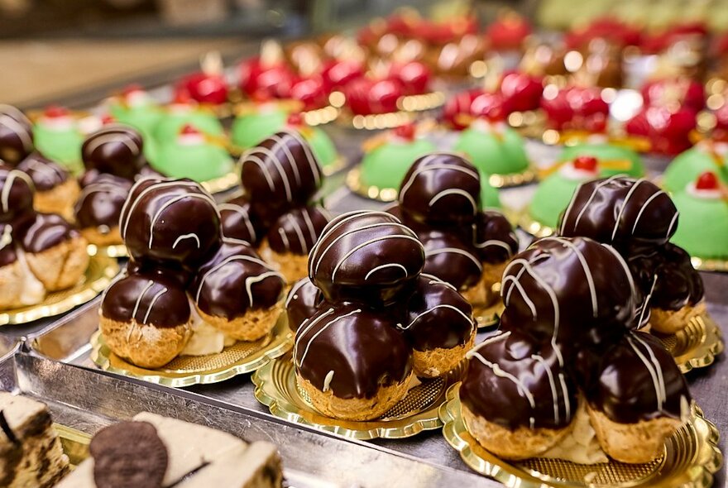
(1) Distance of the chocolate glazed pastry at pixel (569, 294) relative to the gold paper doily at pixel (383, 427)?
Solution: Around 10.4 cm.
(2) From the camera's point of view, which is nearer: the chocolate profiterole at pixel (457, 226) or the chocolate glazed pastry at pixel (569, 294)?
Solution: The chocolate glazed pastry.
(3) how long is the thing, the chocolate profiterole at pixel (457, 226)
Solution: Around 7.9 cm.
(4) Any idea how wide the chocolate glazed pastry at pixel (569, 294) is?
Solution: Around 5.1 cm.
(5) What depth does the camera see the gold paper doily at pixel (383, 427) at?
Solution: Around 48.6 cm.
